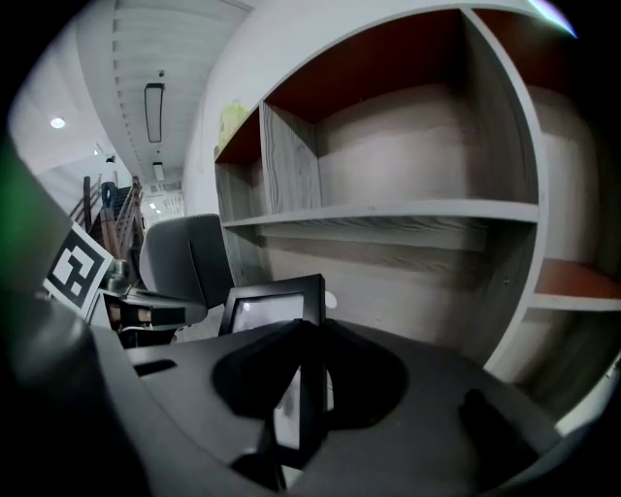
Is the spot at pixel <187, 291> or the spot at pixel <410, 242> the nearer one?
(1) the spot at pixel <187, 291> (2) the spot at pixel <410, 242>
Answer: (2) the spot at pixel <410, 242>
Is the spot at pixel <435, 227> or the spot at pixel <227, 153> the nearer one?
(1) the spot at pixel <227, 153> (2) the spot at pixel <435, 227>
Answer: (2) the spot at pixel <435, 227>
Is the spot at pixel <356, 337> or the spot at pixel <199, 168> the nearer one?
(1) the spot at pixel <356, 337> (2) the spot at pixel <199, 168>
Answer: (1) the spot at pixel <356, 337>
Need depth of the spot at pixel <249, 235> from the camera.
(1) 4880 mm (2) 2293 mm (3) 506 mm (4) 1077 mm
Answer: (3) 506 mm
Q: distance between the spot at pixel <187, 291> and the spot at pixel <356, 337>?
(1) 4228 mm (2) 1237 mm (3) 669 mm (4) 2287 mm
Answer: (3) 669 mm
